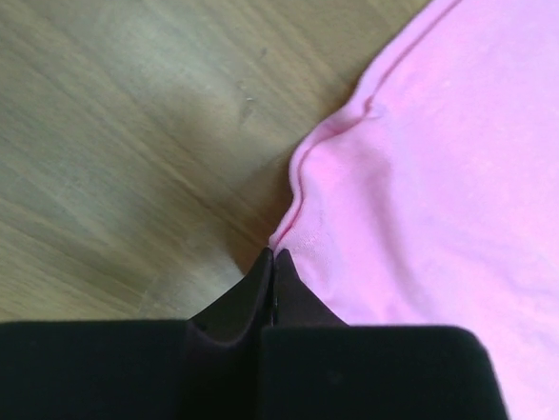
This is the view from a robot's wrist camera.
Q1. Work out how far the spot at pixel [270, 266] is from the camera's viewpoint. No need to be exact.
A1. approximately 12 cm

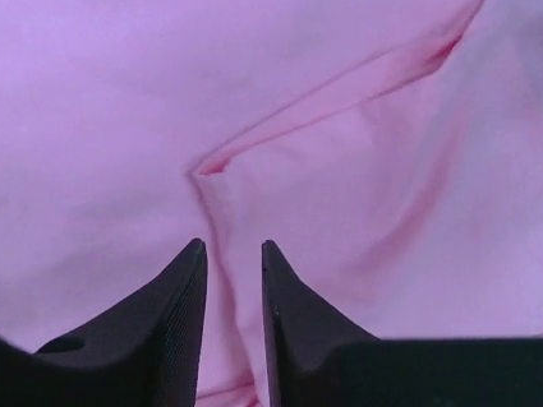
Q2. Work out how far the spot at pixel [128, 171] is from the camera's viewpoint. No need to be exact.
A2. approximately 20 cm

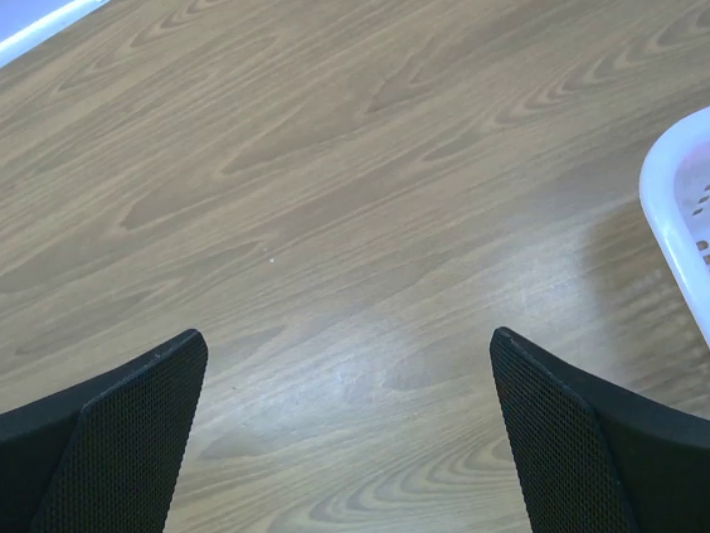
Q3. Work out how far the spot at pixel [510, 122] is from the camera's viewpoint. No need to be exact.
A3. approximately 35 cm

